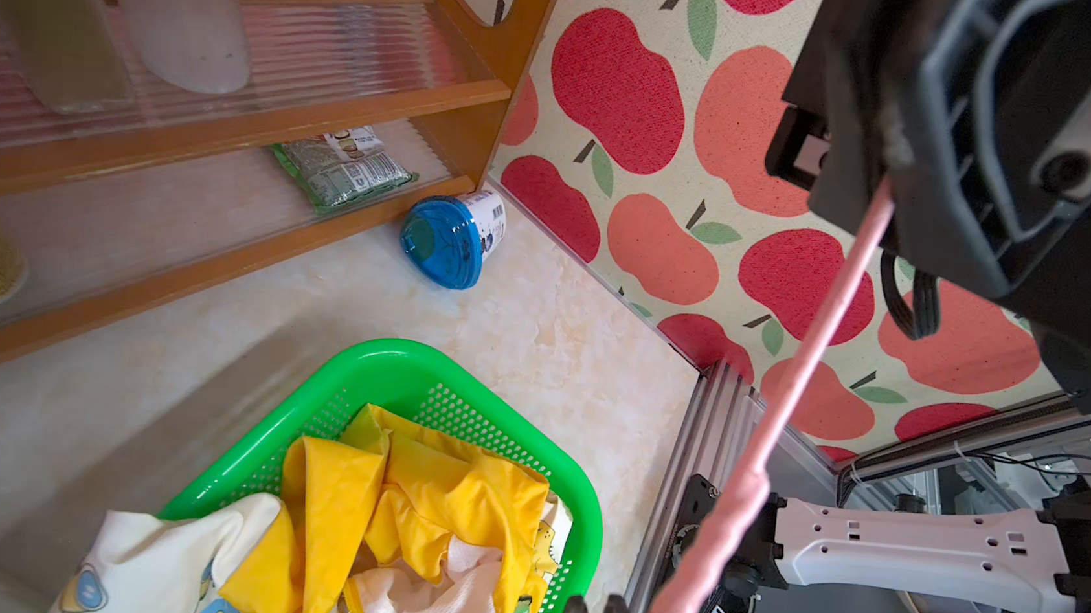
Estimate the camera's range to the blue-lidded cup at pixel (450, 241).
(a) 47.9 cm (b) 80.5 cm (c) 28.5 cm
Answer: a
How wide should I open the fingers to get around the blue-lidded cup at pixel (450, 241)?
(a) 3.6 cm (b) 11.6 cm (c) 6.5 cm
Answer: b
